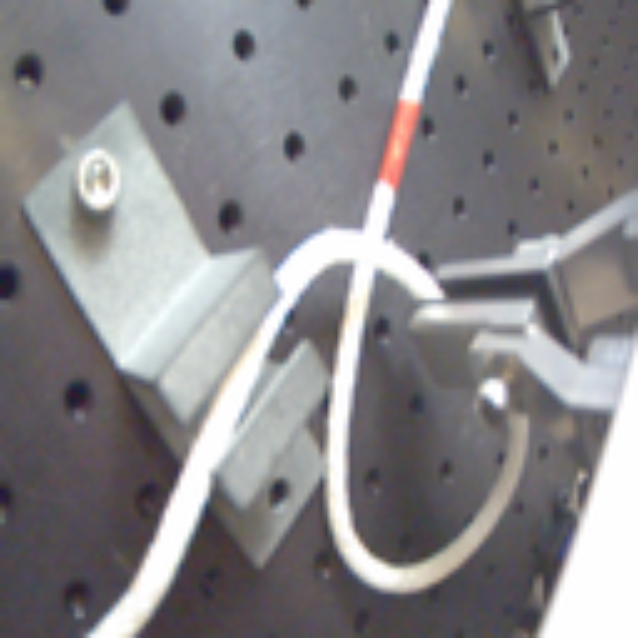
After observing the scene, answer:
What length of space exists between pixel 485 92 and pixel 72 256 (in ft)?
0.519

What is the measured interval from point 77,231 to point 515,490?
18.3cm

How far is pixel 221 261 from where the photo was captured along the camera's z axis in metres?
0.111

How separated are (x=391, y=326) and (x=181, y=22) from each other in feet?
0.296

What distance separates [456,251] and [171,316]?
0.108m

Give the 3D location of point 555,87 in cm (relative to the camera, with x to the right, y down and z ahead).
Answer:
(11.3, -8.6, 22.8)

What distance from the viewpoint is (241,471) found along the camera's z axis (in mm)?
98

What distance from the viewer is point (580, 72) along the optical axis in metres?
0.247

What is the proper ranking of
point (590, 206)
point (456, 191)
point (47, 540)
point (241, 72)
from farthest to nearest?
point (590, 206), point (456, 191), point (241, 72), point (47, 540)

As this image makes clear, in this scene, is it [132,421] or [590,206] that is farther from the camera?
[590,206]

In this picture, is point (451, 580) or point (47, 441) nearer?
point (47, 441)

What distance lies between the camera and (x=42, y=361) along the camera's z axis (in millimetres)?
101

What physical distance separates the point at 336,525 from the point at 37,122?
10.9 cm

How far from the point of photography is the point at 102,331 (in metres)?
0.105

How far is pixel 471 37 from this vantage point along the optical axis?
0.187 m

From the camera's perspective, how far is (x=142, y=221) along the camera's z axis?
111 mm

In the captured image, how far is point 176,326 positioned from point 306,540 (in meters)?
0.067

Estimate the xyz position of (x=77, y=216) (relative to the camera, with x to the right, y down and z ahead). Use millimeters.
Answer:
(-52, -17, 102)

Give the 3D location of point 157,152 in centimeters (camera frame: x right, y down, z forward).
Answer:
(-3.9, -3.0, 11.6)

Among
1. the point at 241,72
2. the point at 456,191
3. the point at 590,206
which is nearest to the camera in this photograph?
the point at 241,72

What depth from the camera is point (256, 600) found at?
0.435 feet

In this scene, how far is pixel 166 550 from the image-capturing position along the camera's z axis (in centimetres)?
9.7
